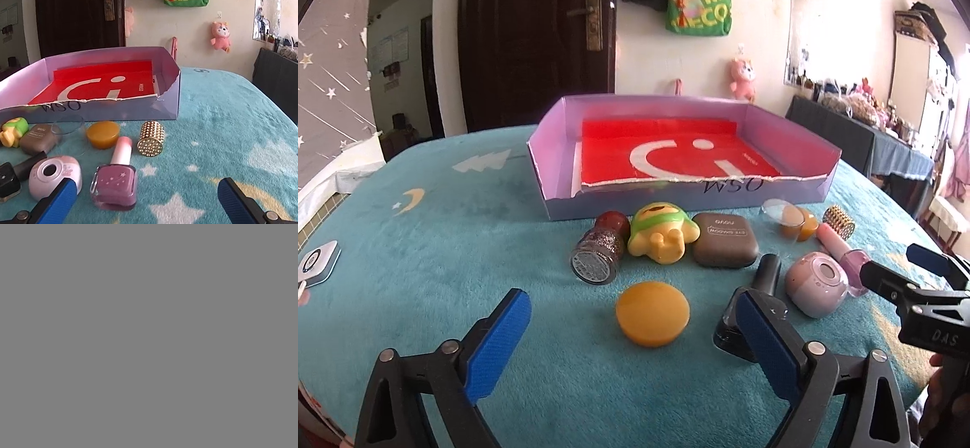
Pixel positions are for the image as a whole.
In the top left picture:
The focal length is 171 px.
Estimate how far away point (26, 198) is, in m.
0.122
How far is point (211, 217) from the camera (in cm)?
11.3
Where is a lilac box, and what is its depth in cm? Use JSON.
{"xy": [168, 109], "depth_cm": 21.4}
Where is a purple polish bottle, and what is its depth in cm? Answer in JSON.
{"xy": [115, 182], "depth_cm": 12.3}
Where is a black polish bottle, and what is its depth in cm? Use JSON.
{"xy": [6, 182], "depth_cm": 11.4}
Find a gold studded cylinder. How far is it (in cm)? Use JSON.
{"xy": [151, 141], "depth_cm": 16.2}
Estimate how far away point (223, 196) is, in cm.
9.6
